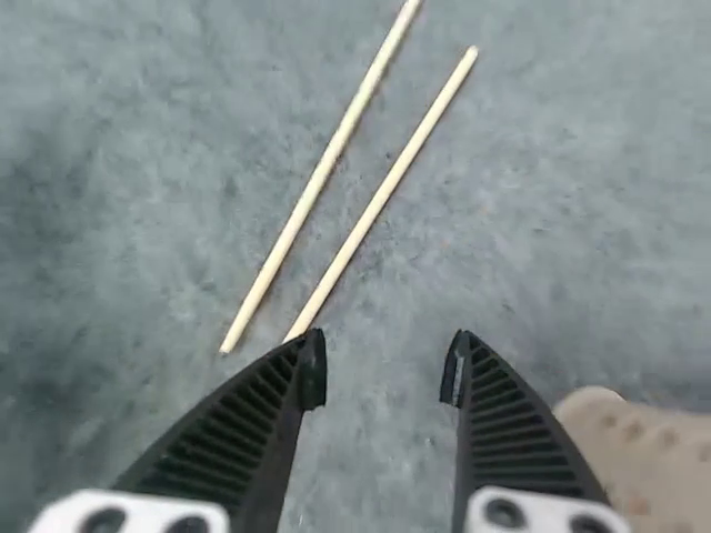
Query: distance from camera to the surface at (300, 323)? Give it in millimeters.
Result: about 221 millimeters
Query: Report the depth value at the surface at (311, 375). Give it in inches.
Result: about 4.7 inches
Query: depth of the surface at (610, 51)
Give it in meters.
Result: about 0.252 meters
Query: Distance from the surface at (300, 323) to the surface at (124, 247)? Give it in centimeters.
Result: about 8.6 centimeters
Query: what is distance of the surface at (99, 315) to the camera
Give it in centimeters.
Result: about 22.1 centimeters
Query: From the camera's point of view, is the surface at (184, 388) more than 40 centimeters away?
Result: no
